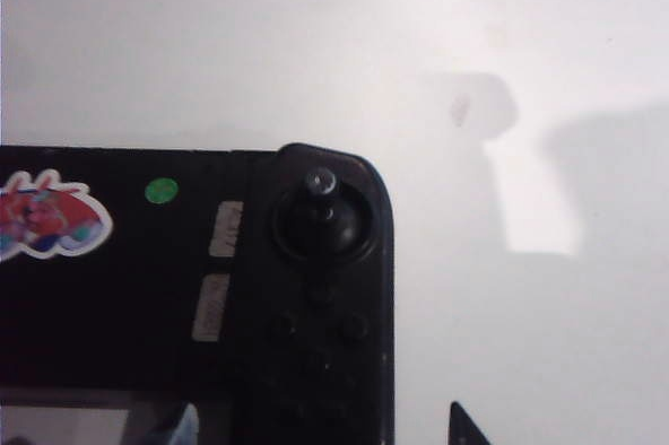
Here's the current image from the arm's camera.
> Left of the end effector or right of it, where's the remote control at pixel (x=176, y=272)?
Left.
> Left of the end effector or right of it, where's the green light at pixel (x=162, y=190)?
Left.
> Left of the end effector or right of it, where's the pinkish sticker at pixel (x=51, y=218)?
Left.
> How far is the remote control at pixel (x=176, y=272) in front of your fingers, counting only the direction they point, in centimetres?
5.5 cm.
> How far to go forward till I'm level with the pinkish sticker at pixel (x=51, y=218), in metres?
0.070 m.
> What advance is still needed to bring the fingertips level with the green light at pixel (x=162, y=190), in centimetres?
8.0 cm.
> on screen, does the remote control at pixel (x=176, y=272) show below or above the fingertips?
Above.
